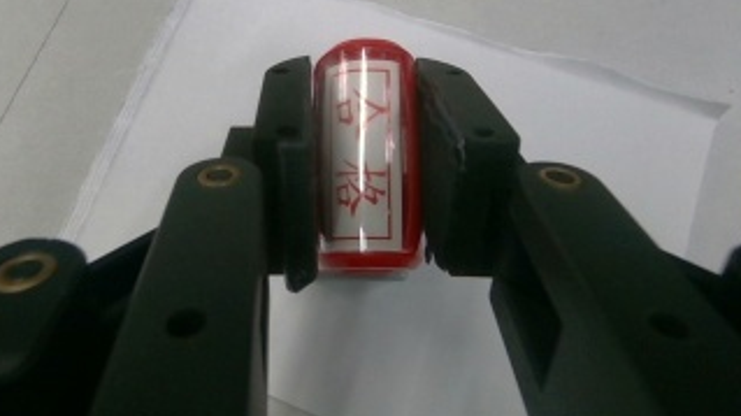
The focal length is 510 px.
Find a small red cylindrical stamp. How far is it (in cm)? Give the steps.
Location: (363, 73)
Edge pixels: (362, 40), (371, 270)
Apparent size = sqrt((371 - 362)**2 + (270 - 40)**2) = 230 px
Real size ~ 4.8 cm
Distance = focal length * real size / apparent size = 510 * 4.8 / 230 = 10.6 cm
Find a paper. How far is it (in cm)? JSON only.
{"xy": [391, 361], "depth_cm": 12.4}
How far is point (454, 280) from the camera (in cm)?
12.8
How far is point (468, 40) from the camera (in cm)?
14.4
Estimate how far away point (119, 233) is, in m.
0.132
